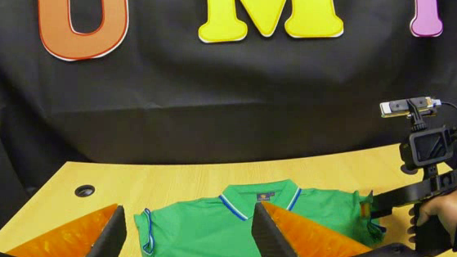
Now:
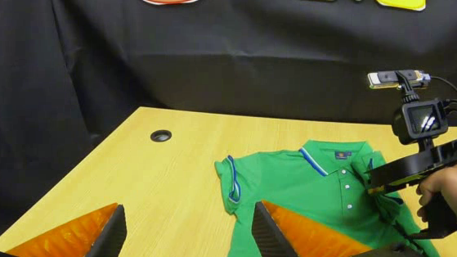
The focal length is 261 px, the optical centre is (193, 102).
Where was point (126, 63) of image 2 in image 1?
[46, 119]
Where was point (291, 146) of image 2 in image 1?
[211, 192]
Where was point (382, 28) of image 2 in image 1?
[296, 61]
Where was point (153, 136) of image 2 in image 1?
[77, 191]
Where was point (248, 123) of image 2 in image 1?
[169, 172]
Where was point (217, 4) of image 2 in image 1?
[125, 56]
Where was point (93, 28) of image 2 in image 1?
[13, 84]
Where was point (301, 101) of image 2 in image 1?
[220, 145]
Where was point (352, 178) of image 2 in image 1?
hidden
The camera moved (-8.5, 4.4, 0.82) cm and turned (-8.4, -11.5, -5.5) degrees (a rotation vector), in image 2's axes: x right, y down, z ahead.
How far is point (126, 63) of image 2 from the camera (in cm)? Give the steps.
Match in image 1: (46, 119)
Lens distortion: too large to triangulate
Depth by eye ~ 72.4 cm
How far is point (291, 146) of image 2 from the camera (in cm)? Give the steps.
Match in image 1: (211, 192)
Lens distortion: too large to triangulate
Depth by eye ~ 55.4 cm
